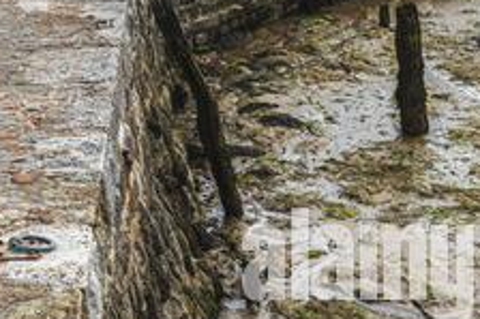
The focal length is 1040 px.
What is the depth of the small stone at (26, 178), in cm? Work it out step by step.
Edges: (10, 177), (39, 178)
Physical size ≈ 11.0 cm
Apparent size = sqrt((39 - 10)^2 + (178 - 177)^2) = 29 px
Distance = focal length * physical size / apparent size = 1040 * 11.0 / 29 = 394.5 cm
